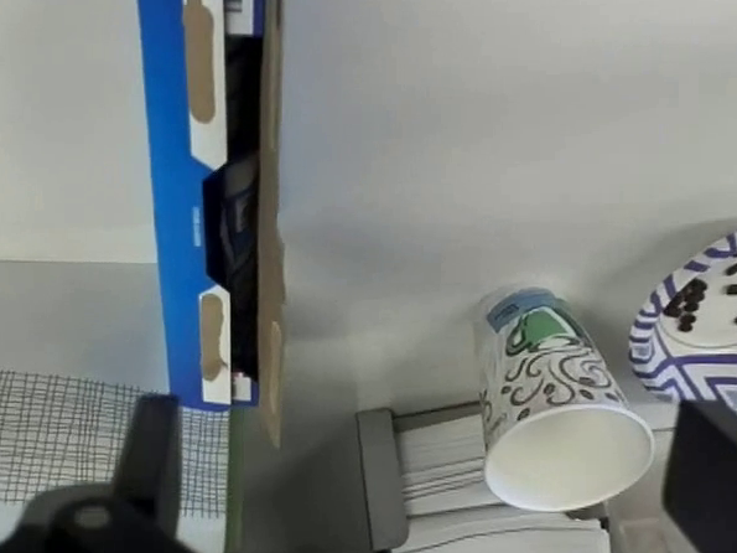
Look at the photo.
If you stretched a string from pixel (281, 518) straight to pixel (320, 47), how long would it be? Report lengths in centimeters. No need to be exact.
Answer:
37 cm or so.
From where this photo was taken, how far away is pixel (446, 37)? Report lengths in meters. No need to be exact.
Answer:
0.45 m.
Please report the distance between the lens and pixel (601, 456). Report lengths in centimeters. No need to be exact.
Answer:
51 cm or so.
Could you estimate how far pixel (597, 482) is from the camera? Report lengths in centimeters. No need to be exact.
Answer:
The depth is 52 cm.
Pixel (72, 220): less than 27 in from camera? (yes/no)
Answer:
Yes
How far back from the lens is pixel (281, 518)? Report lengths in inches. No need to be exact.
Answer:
Roughly 26 in.
